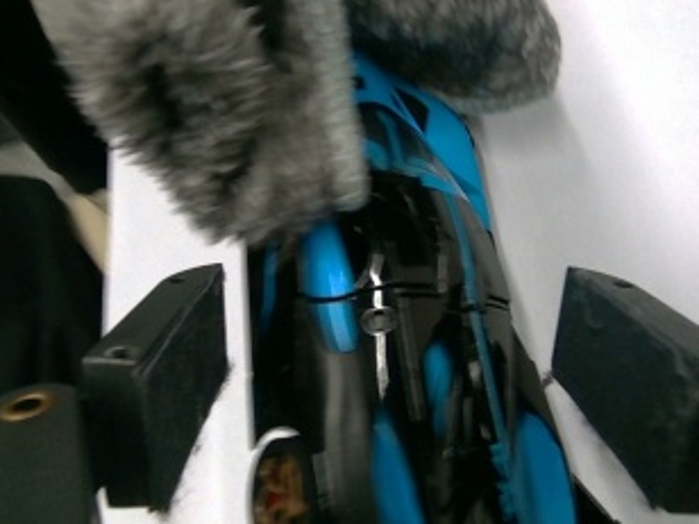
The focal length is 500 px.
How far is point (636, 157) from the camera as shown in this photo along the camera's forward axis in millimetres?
153

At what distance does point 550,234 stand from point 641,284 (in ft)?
0.091

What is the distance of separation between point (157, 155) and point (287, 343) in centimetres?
4.1

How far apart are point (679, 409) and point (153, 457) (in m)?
0.073

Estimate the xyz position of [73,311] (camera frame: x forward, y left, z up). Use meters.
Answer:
(0.250, 0.142, -0.026)

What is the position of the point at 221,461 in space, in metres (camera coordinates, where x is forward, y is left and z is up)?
(0.143, 0.037, -0.058)

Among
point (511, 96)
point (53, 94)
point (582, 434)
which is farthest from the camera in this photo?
point (53, 94)

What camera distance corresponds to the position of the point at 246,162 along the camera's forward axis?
0.087 m

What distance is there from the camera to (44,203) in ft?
0.970

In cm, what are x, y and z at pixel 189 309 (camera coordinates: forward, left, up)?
(7.9, 2.6, -0.8)

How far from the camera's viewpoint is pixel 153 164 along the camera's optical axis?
8.0 cm

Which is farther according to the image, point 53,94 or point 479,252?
point 53,94

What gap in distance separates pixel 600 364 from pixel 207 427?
111mm

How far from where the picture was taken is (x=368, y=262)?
0.080 meters

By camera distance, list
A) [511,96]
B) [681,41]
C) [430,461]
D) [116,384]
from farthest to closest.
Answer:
[681,41]
[511,96]
[430,461]
[116,384]

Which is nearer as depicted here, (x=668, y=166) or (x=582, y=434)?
(x=582, y=434)

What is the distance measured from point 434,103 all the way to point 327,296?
7.6 centimetres

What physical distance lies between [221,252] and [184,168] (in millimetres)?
91

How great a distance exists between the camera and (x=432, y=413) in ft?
0.264

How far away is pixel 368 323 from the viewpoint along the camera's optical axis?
0.076m

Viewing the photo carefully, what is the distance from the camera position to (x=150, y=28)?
0.241ft

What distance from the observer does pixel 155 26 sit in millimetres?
74

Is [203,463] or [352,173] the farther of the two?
[203,463]
